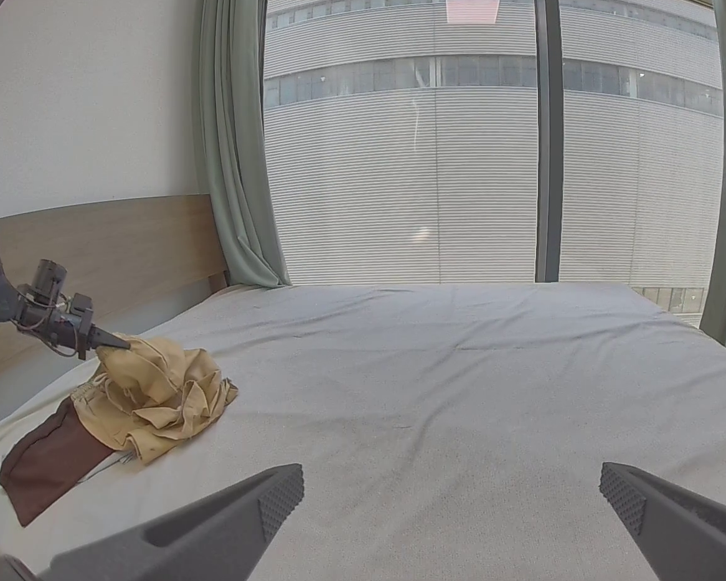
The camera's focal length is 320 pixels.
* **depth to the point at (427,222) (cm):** 152.0
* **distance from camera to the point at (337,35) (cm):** 141.0
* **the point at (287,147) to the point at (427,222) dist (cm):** 80.1
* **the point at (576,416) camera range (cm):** 44.6
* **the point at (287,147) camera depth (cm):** 159.4
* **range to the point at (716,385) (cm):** 39.3
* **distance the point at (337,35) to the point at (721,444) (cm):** 204.0
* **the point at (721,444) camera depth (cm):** 26.4
